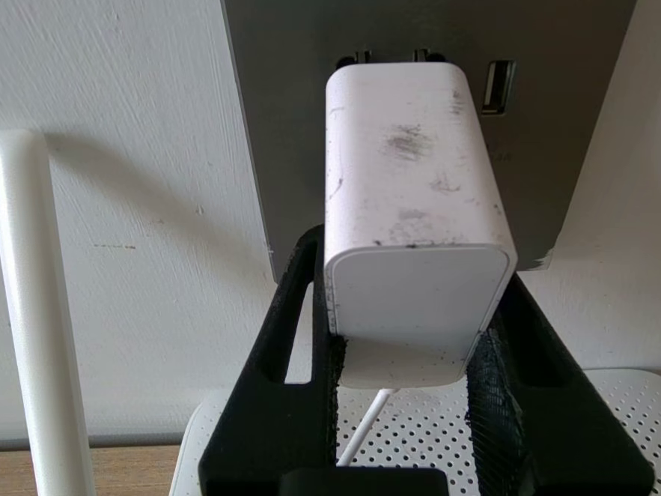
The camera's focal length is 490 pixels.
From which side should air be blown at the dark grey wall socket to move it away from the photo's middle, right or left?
left
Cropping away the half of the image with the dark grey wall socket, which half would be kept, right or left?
left
